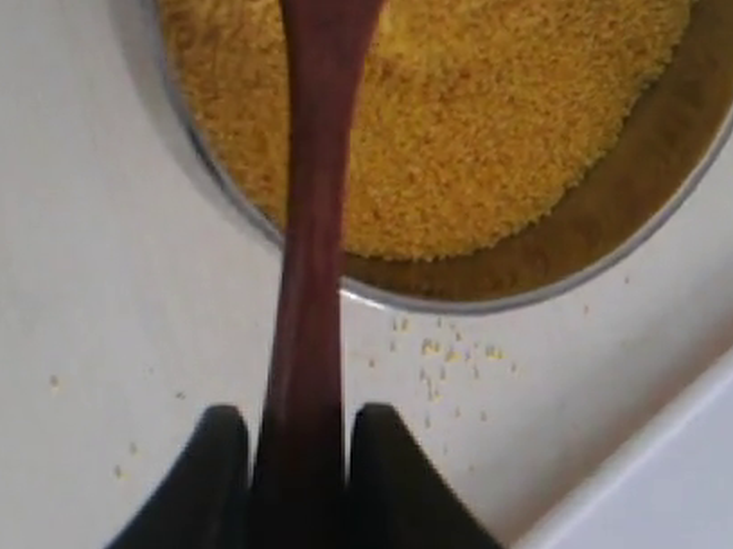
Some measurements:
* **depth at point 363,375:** 9.2 in.
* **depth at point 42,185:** 7.1 in.
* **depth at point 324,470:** 4.0 in.
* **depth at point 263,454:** 4.0 in.
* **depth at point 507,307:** 6.6 in.
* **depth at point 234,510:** 3.6 in.
